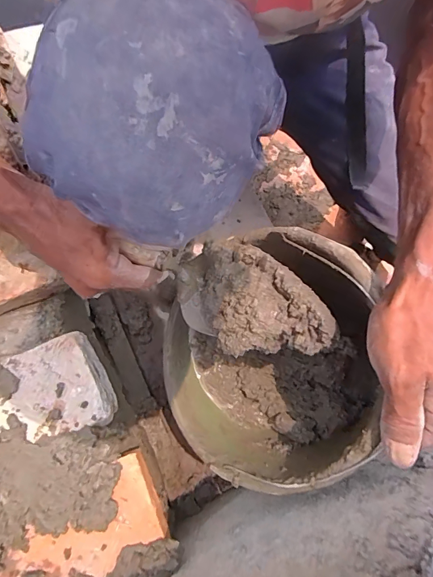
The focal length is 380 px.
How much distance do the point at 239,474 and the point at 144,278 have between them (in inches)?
7.92

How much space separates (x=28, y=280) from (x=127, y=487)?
0.229m

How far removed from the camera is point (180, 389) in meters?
0.435

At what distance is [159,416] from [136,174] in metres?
0.401

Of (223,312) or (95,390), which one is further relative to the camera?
(95,390)

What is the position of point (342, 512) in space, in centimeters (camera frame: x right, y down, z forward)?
(10.1, 18.0, 30.9)

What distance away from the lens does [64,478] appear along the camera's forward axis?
35.4 centimetres

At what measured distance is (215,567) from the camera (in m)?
0.321

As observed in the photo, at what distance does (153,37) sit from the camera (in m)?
0.149

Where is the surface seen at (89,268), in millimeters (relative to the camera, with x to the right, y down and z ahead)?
(-99, -16, 298)

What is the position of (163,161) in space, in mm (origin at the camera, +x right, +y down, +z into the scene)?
(-23, -55, 165)

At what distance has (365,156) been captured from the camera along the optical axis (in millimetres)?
476

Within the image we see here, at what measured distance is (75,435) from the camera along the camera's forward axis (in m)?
0.361

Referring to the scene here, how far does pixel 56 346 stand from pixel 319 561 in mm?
286

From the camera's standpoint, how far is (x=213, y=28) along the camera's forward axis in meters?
0.155

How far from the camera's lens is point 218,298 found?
1.119 ft

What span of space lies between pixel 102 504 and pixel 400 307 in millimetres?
307

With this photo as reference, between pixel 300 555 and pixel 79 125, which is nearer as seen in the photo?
pixel 79 125

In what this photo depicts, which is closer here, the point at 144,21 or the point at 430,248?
the point at 144,21

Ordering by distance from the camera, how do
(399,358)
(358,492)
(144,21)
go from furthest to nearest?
1. (358,492)
2. (399,358)
3. (144,21)

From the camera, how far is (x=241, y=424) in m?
0.446

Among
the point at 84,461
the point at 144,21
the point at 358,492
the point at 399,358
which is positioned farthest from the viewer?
the point at 84,461

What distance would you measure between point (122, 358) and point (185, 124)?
1.343 ft
